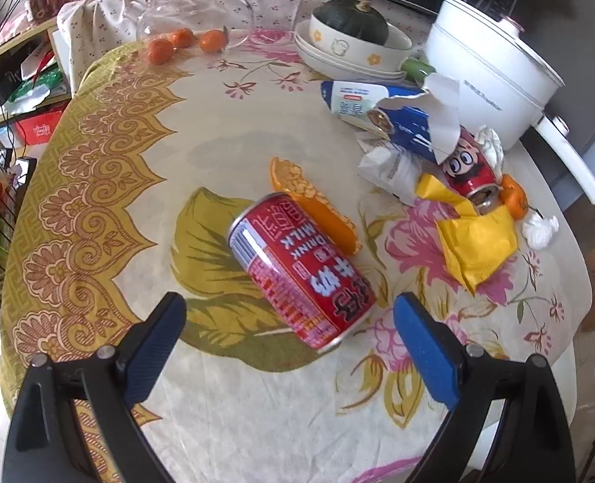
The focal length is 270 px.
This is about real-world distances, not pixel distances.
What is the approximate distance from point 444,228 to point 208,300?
7.46 inches

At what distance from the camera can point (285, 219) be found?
0.142m

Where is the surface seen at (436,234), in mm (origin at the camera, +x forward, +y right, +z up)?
(218, 126, 4)

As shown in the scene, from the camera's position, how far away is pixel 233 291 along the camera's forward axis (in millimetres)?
169

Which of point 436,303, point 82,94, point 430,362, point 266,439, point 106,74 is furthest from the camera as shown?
point 106,74

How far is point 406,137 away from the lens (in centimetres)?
20.2

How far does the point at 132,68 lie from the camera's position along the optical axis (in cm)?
26.5

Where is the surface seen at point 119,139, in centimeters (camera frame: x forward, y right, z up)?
(20.7, -17.7, 9.9)

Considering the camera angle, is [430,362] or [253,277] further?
[253,277]

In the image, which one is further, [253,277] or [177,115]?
[177,115]

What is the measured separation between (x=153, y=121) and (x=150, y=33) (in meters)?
0.150

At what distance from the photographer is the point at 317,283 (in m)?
0.129

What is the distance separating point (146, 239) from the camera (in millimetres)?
172

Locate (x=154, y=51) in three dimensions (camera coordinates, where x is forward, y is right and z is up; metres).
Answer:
(0.258, -0.197, 0.259)

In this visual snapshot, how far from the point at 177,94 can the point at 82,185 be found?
0.151 m

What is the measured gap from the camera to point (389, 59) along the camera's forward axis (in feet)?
0.862

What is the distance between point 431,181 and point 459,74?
0.704ft

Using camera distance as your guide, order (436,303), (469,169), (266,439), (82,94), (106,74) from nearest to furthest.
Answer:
1. (266,439)
2. (436,303)
3. (469,169)
4. (82,94)
5. (106,74)

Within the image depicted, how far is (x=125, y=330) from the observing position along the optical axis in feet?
0.462

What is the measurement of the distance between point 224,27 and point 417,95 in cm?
30.1

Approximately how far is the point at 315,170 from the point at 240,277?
0.116 metres

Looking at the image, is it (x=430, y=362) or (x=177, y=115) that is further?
(x=177, y=115)

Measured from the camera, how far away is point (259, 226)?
140 mm
